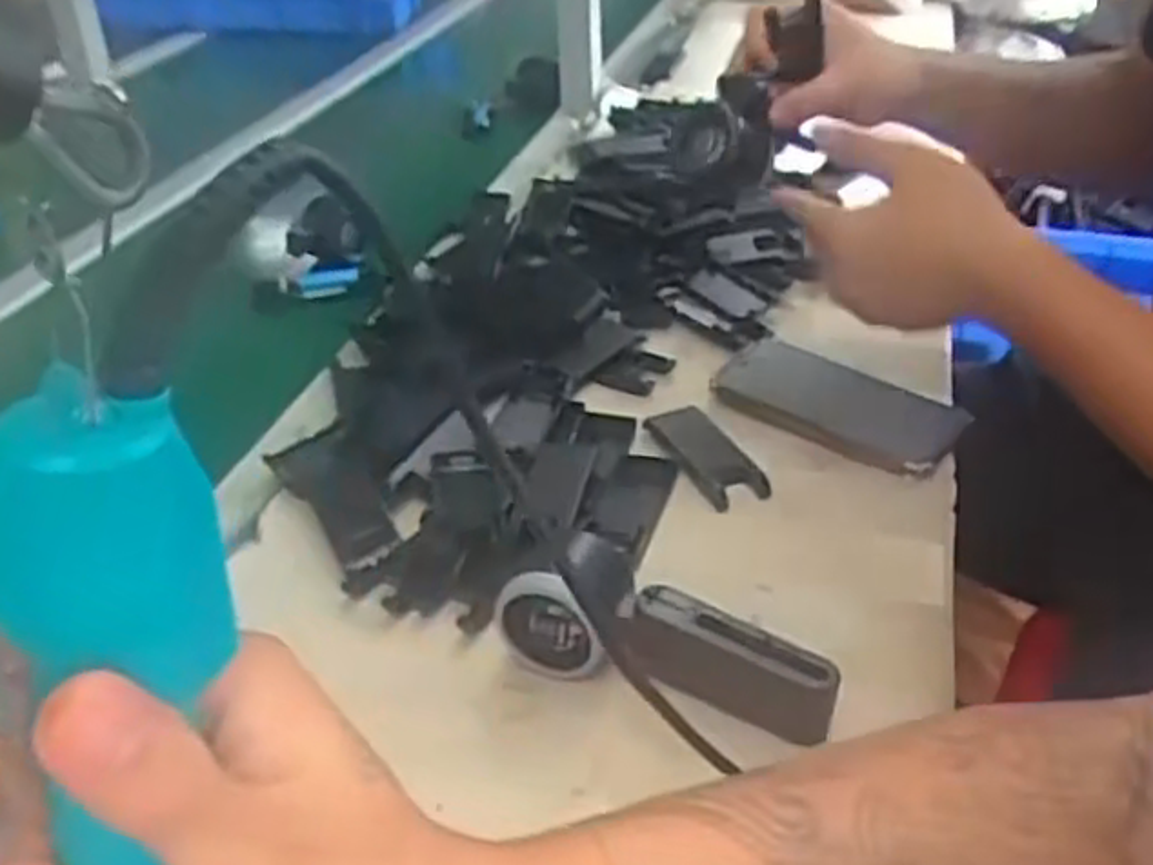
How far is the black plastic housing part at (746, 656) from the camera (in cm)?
56.2
